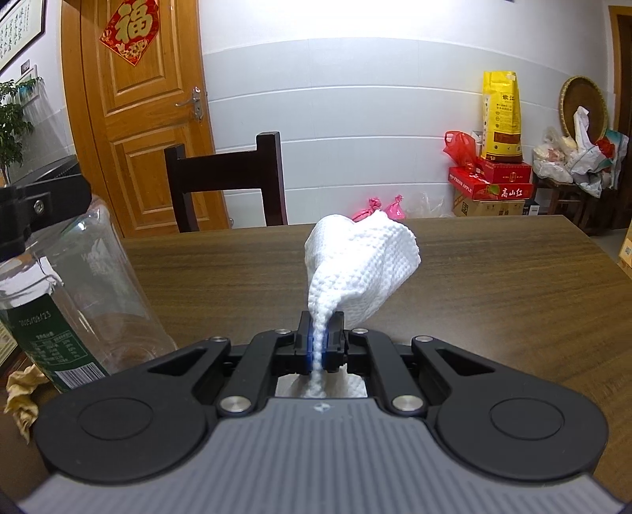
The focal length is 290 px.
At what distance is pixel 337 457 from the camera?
41mm

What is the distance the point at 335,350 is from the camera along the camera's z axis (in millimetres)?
103

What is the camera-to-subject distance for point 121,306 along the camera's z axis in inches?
5.06

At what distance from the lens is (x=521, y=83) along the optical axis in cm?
132.9

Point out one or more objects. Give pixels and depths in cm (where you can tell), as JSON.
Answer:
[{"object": "table", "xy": [493, 284], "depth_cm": 26.1}, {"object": "chair", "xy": [227, 178], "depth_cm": 86.6}, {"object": "white waffle-textured cloth", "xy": [364, 269], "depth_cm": 15.3}, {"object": "clear container", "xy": [78, 292]}]

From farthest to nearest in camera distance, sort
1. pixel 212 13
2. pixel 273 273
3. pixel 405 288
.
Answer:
pixel 212 13 > pixel 273 273 > pixel 405 288

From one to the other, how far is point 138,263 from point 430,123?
5.470 ft

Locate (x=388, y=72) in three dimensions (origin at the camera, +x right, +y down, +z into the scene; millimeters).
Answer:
(366, -979, 1380)

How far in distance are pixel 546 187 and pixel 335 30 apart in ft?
5.687

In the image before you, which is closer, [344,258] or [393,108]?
[344,258]

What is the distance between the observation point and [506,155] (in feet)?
4.485

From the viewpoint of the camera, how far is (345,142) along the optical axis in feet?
5.264

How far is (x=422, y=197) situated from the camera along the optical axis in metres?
1.789

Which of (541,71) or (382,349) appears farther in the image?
(541,71)

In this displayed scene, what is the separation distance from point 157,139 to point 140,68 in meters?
0.460

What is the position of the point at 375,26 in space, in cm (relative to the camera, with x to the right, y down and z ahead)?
(29.1, -121.1, 123.5)

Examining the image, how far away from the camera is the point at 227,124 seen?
152.8 cm

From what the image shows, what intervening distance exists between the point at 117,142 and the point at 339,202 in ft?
4.822
